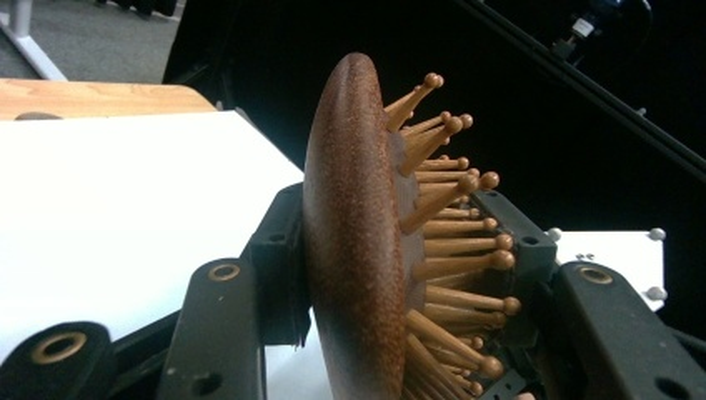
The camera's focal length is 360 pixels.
The estimated depth of the spot at pixel (14, 184) from the camera is 11 in.
The vector from the hairbrush at (358, 242) to the spot at pixel (272, 82) has a length of 55 in.
The camera sees the hairbrush at (358, 242) at a depth of 3 in.
Looking at the spot at pixel (278, 305) and the spot at pixel (110, 105), what sits nearer the lens is the spot at pixel (278, 305).
The distance from the camera to the spot at pixel (49, 305) comes out to 9 in.
